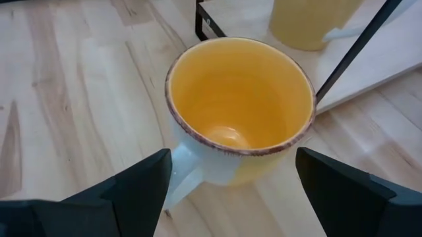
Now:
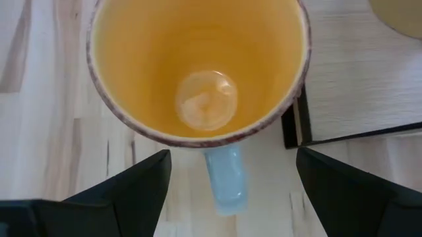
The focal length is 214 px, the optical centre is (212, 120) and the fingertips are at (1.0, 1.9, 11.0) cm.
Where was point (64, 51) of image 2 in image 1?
[62, 138]
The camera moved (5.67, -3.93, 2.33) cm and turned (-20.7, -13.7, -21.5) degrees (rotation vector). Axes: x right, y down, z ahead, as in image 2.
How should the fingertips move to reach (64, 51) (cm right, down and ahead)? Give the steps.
In image 1: (62, 138)
Lens distortion: small
Without the rotation = (62, 138) rotated by (20.7, 13.7, 21.5) degrees = (137, 18)
Shift in x = 137 − 64 = 73 px
Pixels from centre = 137 − 212 = -75 px
Depth = (focal length × move right − pixels from centre × move ahead) ÷ shift = (214 × 5.67 − (-75) × 2.33) ÷ 73 = (1213.38 − (-174.75)) ÷ 73 = 1388.13 ÷ 73 = 19.0 cm
Right of the camera ≈ -13.3 cm
Down from the camera ≈ -6.2 cm
From the fingertips = (right, down, depth) − fingertips = (-13.3, -6.2, 19.0) − (1.0, 1.9, 11.0) = (-14.3, -8.1, 8.0) cm
Would the fingertips close on that exact spot? no
